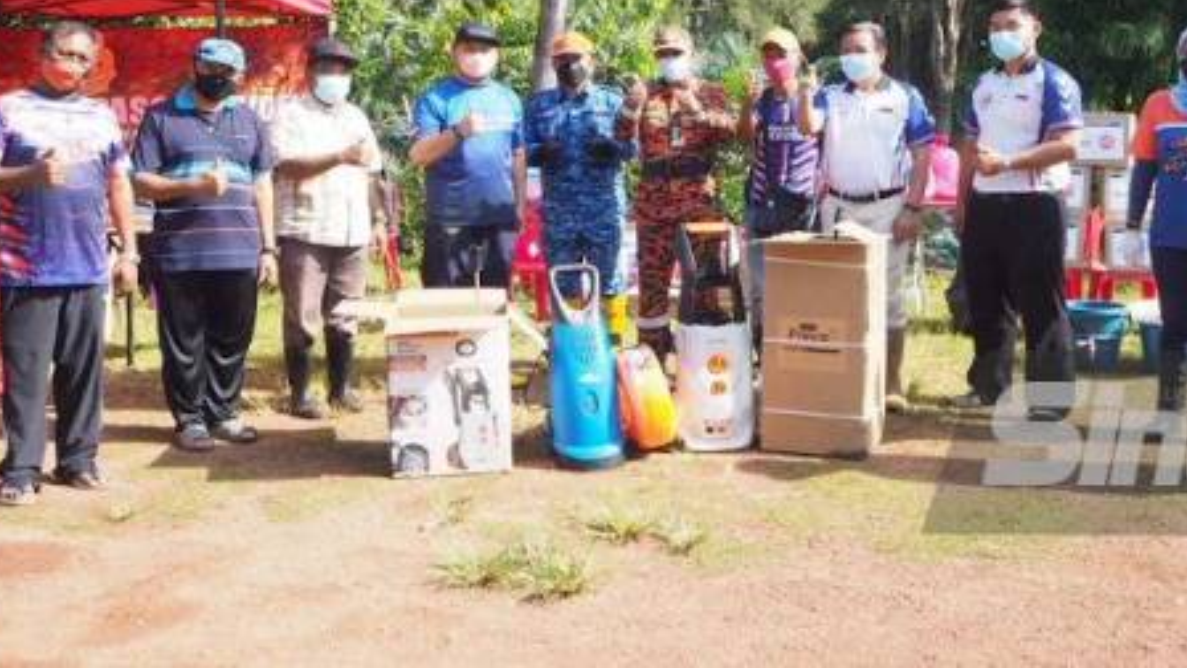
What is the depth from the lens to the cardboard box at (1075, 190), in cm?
914.8
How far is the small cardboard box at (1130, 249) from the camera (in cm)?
871.9
